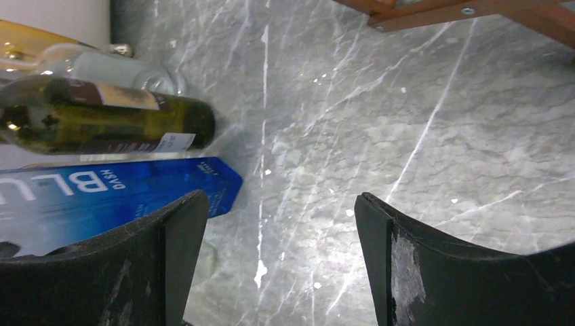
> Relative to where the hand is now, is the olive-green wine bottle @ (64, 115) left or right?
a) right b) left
b
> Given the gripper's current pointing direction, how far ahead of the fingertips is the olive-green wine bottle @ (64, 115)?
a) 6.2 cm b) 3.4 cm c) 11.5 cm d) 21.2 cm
c
